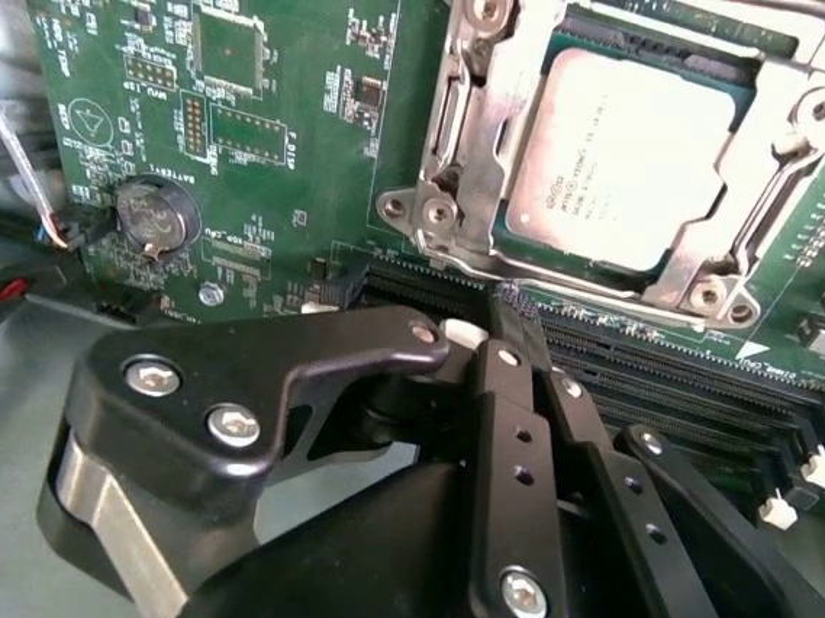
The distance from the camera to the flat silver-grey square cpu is 0.124 m.
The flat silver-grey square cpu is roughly 0.043 m across.
